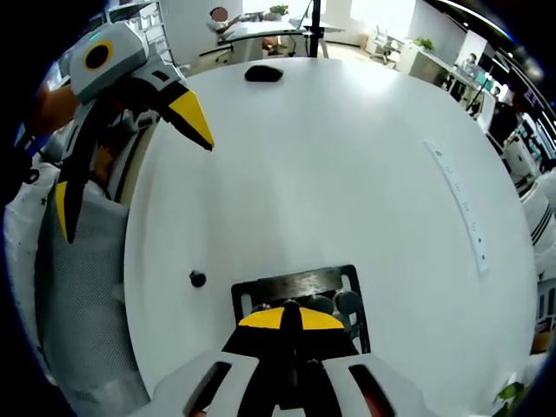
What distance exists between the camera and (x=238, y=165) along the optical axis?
24.7 centimetres

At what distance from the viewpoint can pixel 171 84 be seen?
0.284ft

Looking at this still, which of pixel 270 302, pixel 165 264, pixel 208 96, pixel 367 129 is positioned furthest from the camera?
pixel 208 96

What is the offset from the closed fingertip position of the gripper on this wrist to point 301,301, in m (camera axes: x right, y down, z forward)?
(0.008, 0.003, 0.016)

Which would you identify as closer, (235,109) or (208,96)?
(235,109)

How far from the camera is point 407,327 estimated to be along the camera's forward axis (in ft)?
0.544

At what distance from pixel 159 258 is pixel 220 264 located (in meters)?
0.091

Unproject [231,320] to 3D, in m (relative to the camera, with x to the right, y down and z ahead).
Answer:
(-0.060, 0.105, 0.174)

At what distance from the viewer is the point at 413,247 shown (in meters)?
0.203

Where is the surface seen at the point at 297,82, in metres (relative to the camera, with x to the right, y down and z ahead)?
(0.025, -0.334, 0.344)

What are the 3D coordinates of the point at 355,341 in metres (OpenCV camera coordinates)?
(0.074, 0.129, 0.161)

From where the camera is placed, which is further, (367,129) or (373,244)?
(367,129)

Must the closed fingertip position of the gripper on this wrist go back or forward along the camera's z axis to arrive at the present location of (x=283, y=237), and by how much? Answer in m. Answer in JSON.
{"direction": "forward", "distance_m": 0.084}

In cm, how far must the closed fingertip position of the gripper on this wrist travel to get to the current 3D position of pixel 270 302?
2.5

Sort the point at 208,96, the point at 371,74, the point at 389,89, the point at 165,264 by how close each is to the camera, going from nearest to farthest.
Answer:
the point at 165,264 < the point at 208,96 < the point at 389,89 < the point at 371,74

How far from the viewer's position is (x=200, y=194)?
0.230 metres

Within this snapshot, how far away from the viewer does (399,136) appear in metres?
0.281

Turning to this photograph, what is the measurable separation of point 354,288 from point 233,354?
161mm

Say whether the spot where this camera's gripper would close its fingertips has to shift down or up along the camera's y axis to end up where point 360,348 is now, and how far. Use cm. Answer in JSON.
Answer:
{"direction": "down", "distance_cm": 7.7}

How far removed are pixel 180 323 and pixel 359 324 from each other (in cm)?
20.4

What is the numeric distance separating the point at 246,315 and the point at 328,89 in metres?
0.457

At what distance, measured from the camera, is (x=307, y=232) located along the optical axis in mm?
212

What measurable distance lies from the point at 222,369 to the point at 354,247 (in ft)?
0.619

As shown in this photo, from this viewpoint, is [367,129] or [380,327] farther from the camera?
[367,129]

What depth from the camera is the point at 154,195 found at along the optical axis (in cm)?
23.1

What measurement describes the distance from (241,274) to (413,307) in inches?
8.43

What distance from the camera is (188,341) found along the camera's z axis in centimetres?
16.1
